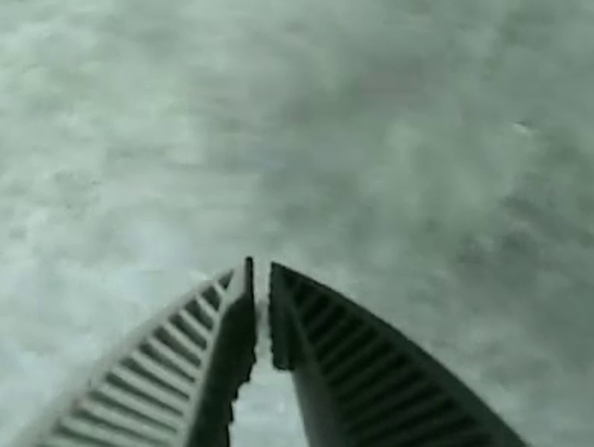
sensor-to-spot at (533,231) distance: 139 millimeters
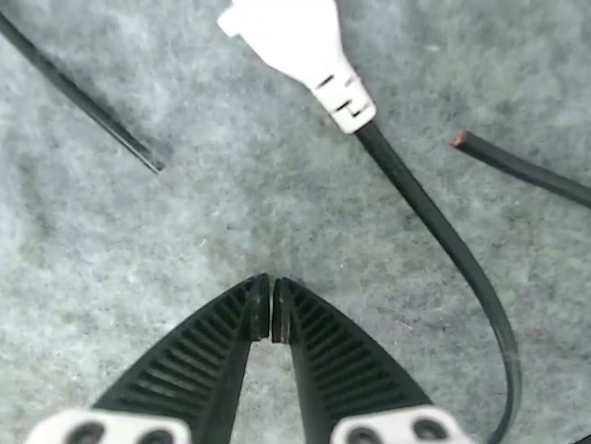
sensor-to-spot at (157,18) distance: 97 millimeters
